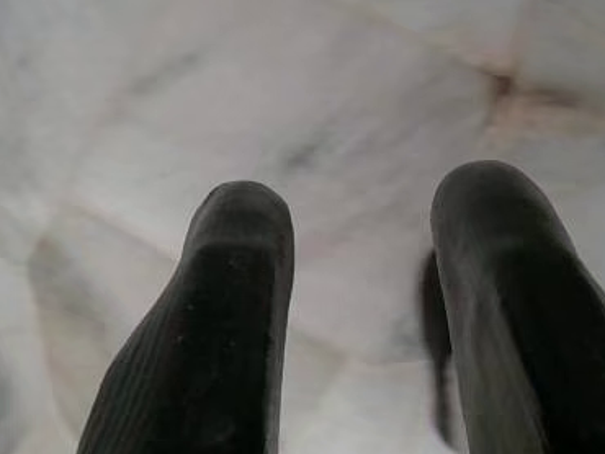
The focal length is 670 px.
**Question:** distance camera the point at [278, 139]
**Answer:** Looks like 668 mm.

**Question:** What's the distance from my viewpoint to the point at [206, 69]?
**Answer:** Maybe 686 mm.

**Question:** In this image, is the point at [396, 451] over 500 mm away from the camera?
**Answer:** Yes

**Question:** Is the point at [401, 319] further away from the camera than the point at [556, 244]?
**Answer:** Yes

**Question:** please estimate depth for the point at [30, 291]
**Answer:** Looks like 709 mm.

**Question:** The point at [556, 244] to the point at [206, 69], how far?
**Answer:** Roughly 642 mm.

**Question:** I'd like the distance from the camera to the point at [324, 103].
**Answer:** About 662 mm.

